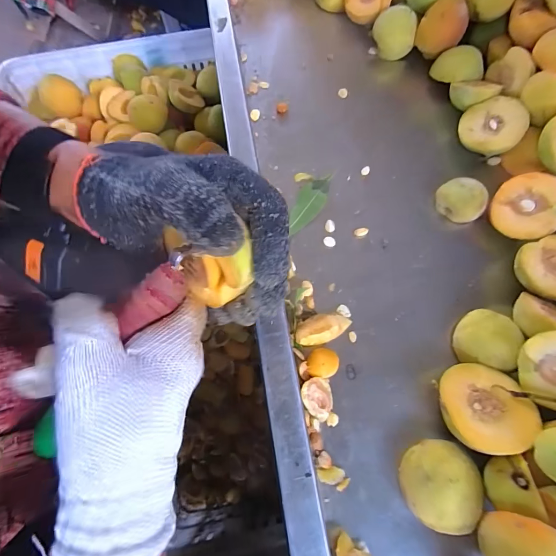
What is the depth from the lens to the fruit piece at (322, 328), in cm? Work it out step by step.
Edge pixels: (294, 338), (350, 319)
Real size parallel to the image plane ≈ 5.6 cm
Apparent size = √((350 − 294)² + (338 − 319)²) = 59 px
Focal length ≈ 340 px
Depth = focal length × real size ÷ apparent size = 340 × 5.6 ÷ 59 = 32.3 cm
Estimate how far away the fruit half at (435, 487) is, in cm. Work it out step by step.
Edge pixels: (440, 439), (440, 533)
Real size parallel to the image plane ≈ 7.4 cm
Apparent size = 533 − 439 = 94 px
Depth = focal length × real size ÷ apparent size = 340 × 7.4 ÷ 94 = 26.8 cm
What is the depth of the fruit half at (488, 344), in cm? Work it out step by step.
Edge pixels: (454, 328), (523, 344)
Real size parallel to the image plane ≈ 6.5 cm
Apparent size = √((523 − 454)² + (344 − 328)²) = 71 px
Depth = focal length × real size ÷ apparent size = 340 × 6.5 ÷ 71 = 31.1 cm
